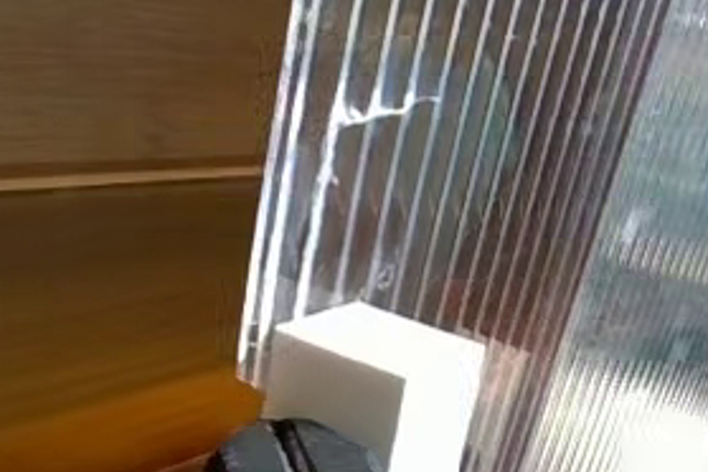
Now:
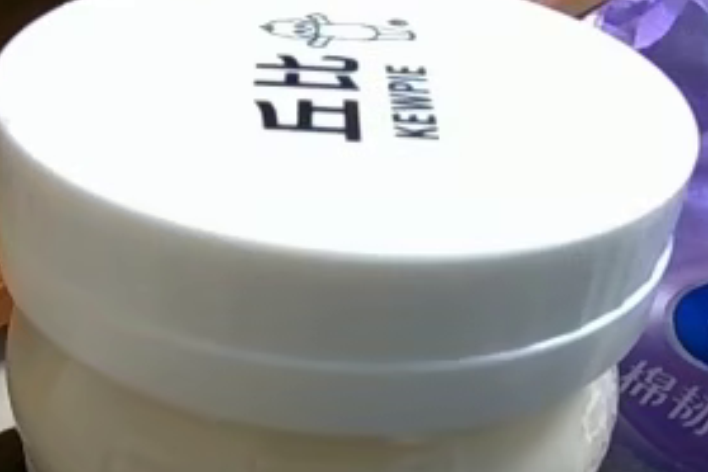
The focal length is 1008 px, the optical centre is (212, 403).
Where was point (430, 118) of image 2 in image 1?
out of view
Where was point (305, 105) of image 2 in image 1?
out of view
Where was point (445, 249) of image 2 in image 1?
out of view
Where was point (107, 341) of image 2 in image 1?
out of view
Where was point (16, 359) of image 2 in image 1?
out of view
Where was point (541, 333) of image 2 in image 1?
out of view
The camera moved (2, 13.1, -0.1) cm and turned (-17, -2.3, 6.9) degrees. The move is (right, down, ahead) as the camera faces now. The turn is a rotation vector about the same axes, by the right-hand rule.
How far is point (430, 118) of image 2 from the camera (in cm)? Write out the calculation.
In image 1: out of view, so can't triangulate
Depth by eye ~ 7.0 cm
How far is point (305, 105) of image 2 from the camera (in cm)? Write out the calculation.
In image 1: out of view, so can't triangulate
Depth by eye ~ 7.1 cm
